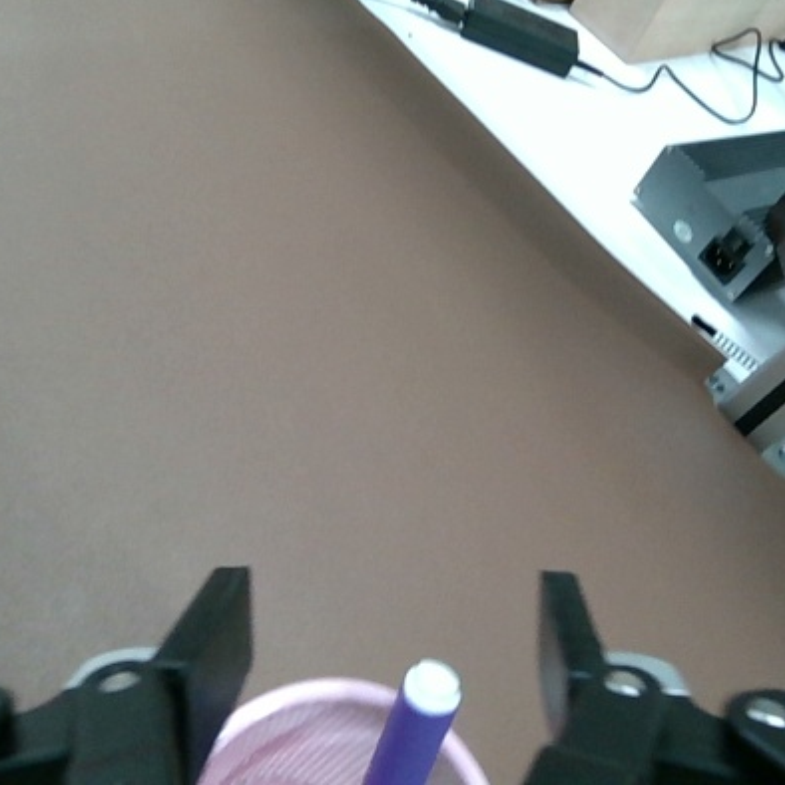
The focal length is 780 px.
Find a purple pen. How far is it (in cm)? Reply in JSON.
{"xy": [429, 696], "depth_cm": 15.3}
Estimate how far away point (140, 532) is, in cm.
30.1
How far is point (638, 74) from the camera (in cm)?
76.8
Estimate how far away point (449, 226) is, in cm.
49.2
